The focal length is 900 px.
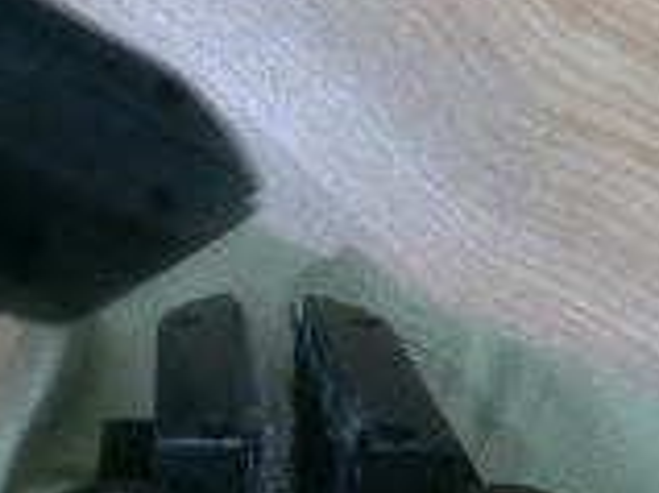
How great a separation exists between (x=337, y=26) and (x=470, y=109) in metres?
0.022

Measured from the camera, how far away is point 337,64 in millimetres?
134

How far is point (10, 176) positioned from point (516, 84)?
85mm

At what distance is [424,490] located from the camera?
0.231ft

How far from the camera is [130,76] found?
8.1 centimetres

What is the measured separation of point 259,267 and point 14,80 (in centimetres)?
5.1

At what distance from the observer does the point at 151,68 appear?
0.272 ft

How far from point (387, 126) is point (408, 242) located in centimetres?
1.7

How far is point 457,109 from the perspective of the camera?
13.4 cm

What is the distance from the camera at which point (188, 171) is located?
0.082 m

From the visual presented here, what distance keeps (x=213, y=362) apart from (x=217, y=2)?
0.231 feet

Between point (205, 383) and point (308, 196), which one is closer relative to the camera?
point (205, 383)

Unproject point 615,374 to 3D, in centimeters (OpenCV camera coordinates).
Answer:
(3.5, 1.6, 11.9)

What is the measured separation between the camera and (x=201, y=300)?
0.321ft

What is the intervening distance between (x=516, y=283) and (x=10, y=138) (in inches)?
3.02

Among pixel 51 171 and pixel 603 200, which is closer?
pixel 51 171

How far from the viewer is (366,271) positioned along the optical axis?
0.409 feet

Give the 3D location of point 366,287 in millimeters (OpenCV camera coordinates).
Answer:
(5, 6, 123)

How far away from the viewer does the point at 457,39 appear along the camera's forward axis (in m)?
0.137

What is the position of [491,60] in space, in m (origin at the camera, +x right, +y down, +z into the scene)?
(0.022, -0.026, 0.137)
